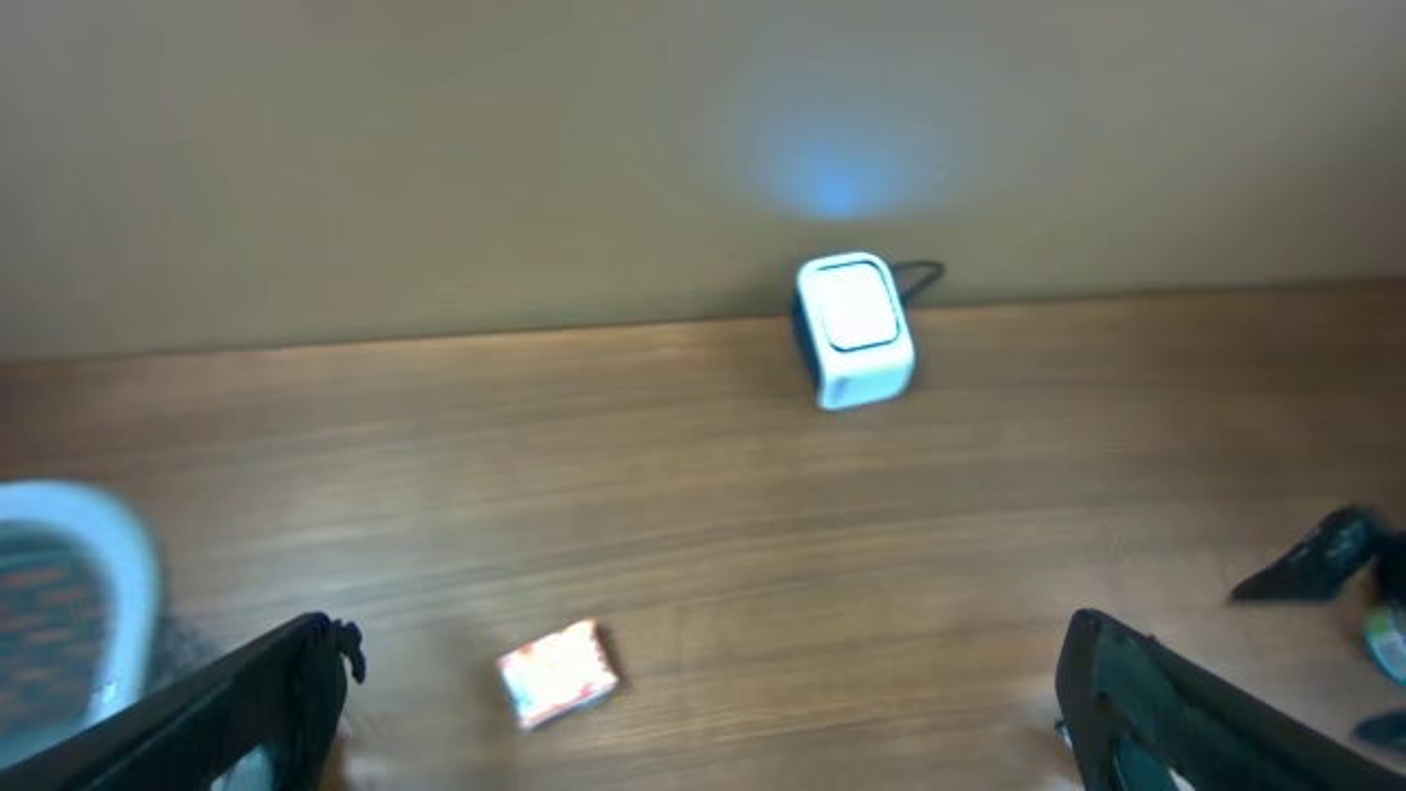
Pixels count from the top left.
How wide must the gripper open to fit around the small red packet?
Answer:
6.8 centimeters.
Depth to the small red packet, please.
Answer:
50.5 centimeters.
